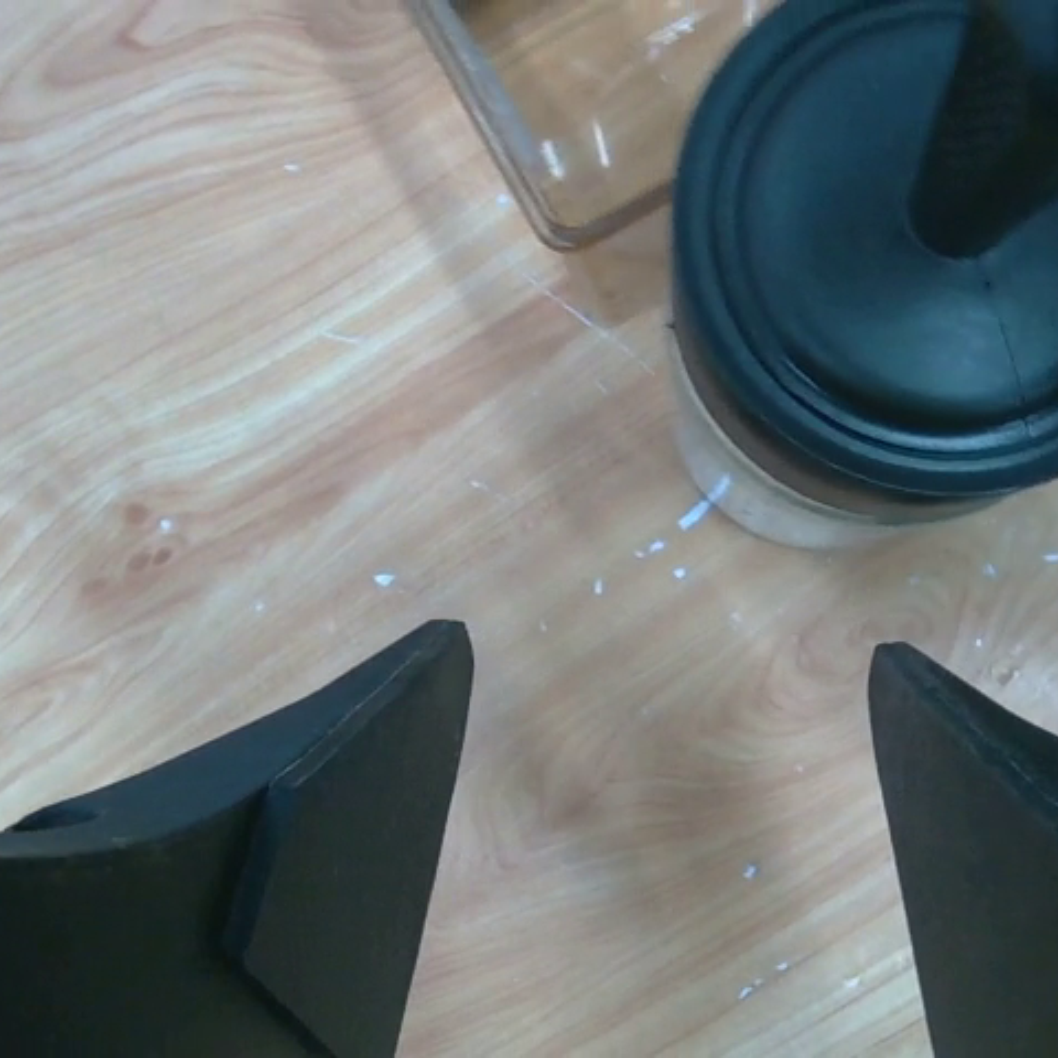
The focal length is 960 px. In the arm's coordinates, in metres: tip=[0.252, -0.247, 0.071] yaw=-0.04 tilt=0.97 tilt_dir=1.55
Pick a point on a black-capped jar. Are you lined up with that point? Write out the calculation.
Black-capped jar: at (944, 243)
Spot straight below the gripper: (676, 650)
Offset right in the picture ≈ 0.030 m
Offset up in the picture ≈ 0.044 m
Picture right, in the arm's axes = (cos(yaw), sin(yaw)) = (cos(-0.04), sin(-0.04)) = (0.999, -0.040)
Picture up, in the arm's axes = (-sin(yaw), cos(yaw)) = (0.040, 0.999)
Move = offset right × picture right + offset up × picture up = 0.030 × (0.999, -0.040) + 0.044 × (0.040, 0.999) = (0.032, 0.043) m
Target = tip + move = (0.252, -0.247) + (0.032, 0.043) = (0.284, -0.204) m
Length of the move = √(0.032² + 0.043²) = 0.054 m
Lined up (within 0.02 m)? 0.054 ≥ 0.02, so no
